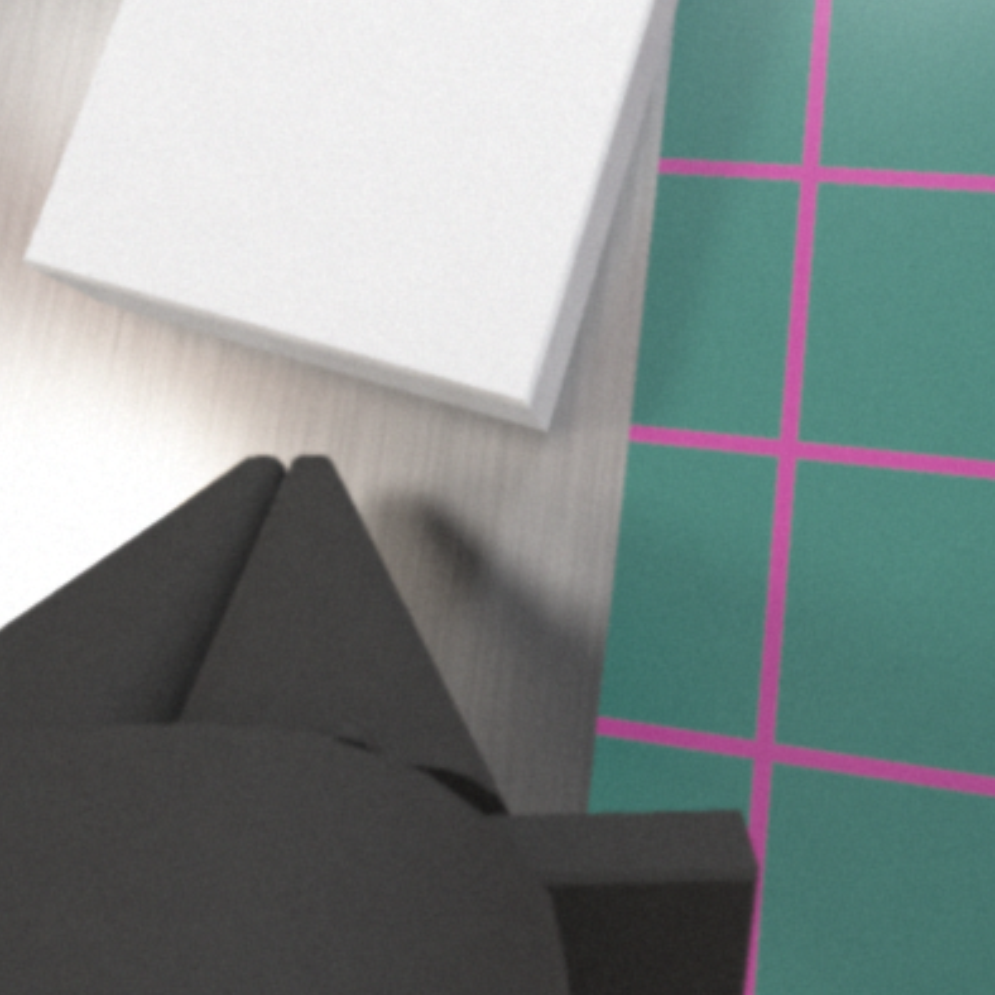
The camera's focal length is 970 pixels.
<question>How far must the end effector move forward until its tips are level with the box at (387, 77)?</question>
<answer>Approx. 3.0 cm.</answer>
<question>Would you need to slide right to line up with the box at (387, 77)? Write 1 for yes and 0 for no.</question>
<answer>1</answer>
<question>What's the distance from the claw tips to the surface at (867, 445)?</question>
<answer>8.3 cm from the fingertips.</answer>
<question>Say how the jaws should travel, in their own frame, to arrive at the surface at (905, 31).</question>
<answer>Move the gripper 9.2 cm to the right, 5.5 cm up and 4.7 cm forward.</answer>
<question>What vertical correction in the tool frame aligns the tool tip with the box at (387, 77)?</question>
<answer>A correction of 5.0 cm up.</answer>
